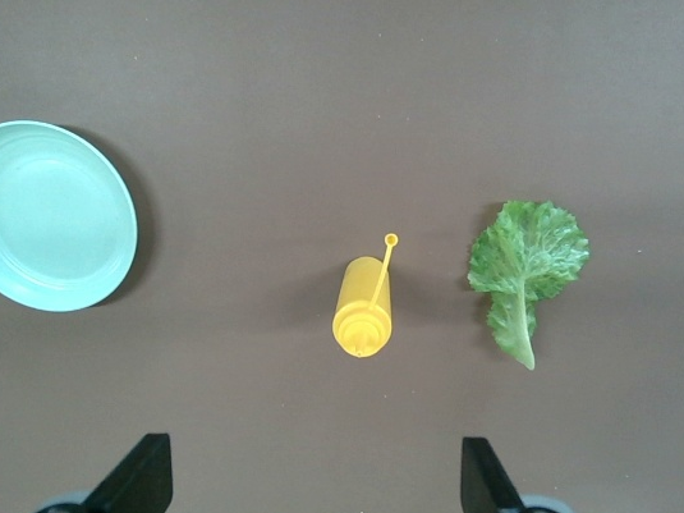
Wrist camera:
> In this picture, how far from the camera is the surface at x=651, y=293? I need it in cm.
52.0cm.
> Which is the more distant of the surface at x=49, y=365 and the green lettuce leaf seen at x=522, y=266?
The surface at x=49, y=365.
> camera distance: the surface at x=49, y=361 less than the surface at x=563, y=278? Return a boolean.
False
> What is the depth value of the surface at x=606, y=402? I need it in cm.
55.7cm.
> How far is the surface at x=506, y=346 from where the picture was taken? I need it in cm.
50.8cm.
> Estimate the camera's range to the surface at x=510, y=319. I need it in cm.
50.7cm.
